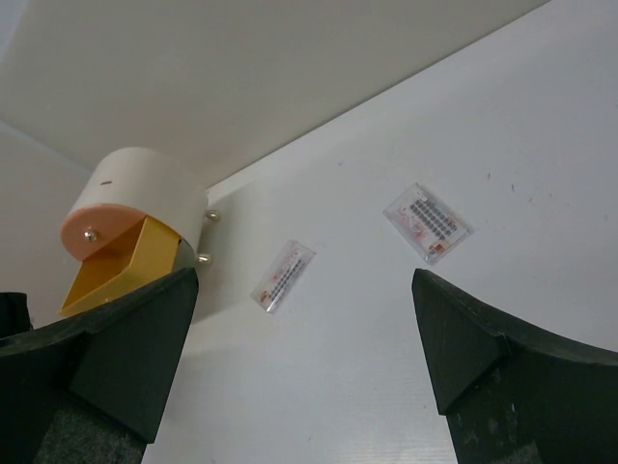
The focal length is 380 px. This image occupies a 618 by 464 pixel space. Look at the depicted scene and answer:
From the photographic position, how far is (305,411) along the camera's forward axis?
0.461m

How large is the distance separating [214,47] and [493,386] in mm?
724

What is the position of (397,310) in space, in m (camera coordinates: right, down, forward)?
(0.096, 0.098, 0.455)

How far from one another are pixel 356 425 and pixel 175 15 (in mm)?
674

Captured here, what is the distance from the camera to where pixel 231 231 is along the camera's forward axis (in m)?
0.799

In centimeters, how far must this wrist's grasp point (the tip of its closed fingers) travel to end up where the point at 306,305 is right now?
41.3

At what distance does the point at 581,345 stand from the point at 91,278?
0.837 meters

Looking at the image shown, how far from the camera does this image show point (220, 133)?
0.839 meters

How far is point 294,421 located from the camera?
1.513 feet

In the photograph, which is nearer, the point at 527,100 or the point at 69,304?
the point at 527,100

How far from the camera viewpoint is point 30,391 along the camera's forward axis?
0.064 m

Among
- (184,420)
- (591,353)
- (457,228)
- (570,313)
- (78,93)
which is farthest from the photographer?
(78,93)

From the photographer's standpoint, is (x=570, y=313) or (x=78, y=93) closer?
(x=570, y=313)

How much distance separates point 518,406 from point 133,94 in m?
0.865

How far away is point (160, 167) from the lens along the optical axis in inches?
29.03

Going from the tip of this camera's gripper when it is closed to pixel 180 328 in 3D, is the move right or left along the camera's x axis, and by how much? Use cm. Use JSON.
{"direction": "left", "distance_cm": 4.2}

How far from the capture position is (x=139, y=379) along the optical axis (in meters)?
0.103

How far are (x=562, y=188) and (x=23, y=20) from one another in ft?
2.879

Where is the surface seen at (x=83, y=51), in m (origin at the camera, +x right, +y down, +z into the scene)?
(-0.434, -0.329, 0.694)

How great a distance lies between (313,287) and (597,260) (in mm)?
347

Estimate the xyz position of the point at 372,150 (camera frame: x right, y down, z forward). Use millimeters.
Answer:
(93, -134, 647)

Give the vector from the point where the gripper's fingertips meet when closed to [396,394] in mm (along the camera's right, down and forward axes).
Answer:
(90, 158, 253)

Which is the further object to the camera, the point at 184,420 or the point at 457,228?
the point at 184,420

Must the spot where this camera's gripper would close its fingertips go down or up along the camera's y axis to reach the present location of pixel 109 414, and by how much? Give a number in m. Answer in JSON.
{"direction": "down", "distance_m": 0.025}

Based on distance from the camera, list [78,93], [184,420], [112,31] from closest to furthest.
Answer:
[184,420]
[112,31]
[78,93]

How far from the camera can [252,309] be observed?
621mm

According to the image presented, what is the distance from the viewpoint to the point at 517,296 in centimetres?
37.9
